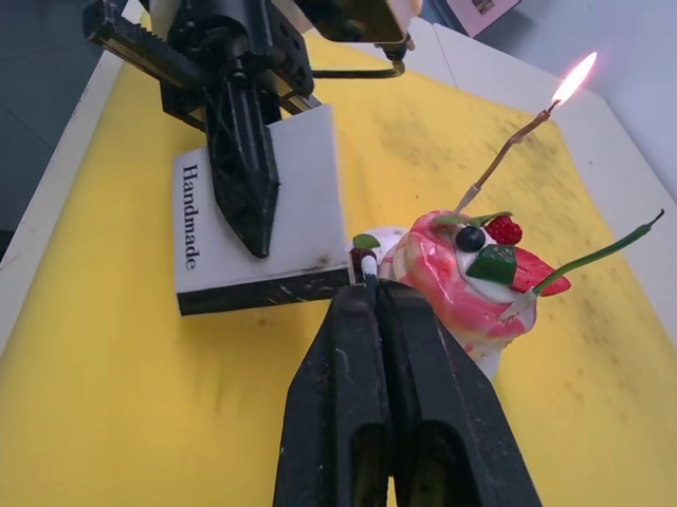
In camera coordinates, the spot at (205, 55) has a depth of 172 mm.
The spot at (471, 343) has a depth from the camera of 204 mm.
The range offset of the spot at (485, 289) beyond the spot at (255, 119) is 35 mm.
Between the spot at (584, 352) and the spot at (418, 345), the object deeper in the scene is the spot at (584, 352).
